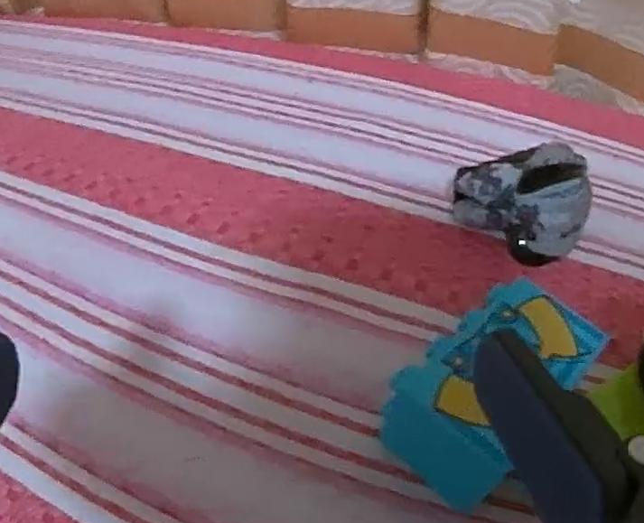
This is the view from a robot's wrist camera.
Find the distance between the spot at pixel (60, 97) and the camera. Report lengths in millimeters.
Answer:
About 298 mm.
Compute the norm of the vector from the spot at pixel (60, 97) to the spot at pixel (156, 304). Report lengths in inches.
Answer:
About 7.2 in.
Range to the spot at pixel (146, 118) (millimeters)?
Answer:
About 284 mm.
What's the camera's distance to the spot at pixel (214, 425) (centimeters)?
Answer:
About 16.5 cm.
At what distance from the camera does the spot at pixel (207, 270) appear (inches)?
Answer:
About 8.3 in.
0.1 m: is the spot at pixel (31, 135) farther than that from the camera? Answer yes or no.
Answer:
Yes.
